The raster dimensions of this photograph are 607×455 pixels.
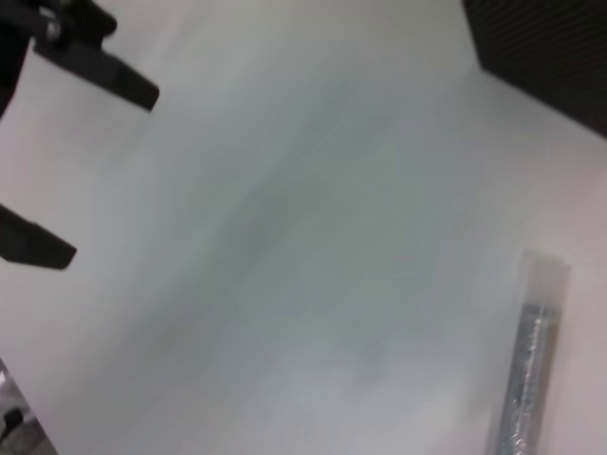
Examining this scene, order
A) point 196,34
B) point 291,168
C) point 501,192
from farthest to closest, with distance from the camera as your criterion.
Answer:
point 196,34
point 291,168
point 501,192

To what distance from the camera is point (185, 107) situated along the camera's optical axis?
324mm

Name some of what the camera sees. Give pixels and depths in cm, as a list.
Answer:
- pen holder [551,46]: 19.1 cm
- glue [529,365]: 22.8 cm

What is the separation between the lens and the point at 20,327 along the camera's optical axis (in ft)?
1.12

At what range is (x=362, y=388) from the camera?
258mm

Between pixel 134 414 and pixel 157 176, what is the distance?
128 millimetres

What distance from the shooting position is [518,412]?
0.23 meters

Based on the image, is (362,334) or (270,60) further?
(270,60)

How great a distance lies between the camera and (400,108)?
0.28 meters

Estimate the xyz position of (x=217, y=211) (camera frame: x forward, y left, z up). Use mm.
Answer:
(304, 49, 9)

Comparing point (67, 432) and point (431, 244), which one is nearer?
point (431, 244)

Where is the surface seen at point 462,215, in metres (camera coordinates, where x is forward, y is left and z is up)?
(0.255, -0.067, 0.006)

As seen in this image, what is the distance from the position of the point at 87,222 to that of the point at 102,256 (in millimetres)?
24

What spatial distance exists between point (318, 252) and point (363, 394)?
0.07 m

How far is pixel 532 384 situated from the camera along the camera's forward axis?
22.7 centimetres

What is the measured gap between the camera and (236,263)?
0.29 metres

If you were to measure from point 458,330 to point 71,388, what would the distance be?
21.2 centimetres

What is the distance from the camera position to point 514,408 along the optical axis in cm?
22.9
